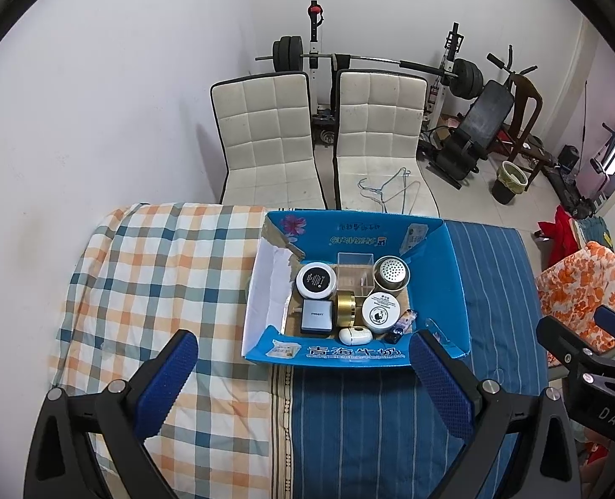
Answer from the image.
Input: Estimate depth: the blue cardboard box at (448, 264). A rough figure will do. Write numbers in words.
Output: forty-one centimetres
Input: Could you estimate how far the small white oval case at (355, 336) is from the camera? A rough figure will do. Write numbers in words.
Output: forty-one centimetres
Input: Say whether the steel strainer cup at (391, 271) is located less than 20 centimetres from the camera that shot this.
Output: no
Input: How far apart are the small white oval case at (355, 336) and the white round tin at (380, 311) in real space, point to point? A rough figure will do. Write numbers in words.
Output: six centimetres
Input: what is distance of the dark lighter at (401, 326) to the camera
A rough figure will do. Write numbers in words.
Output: forty-two centimetres
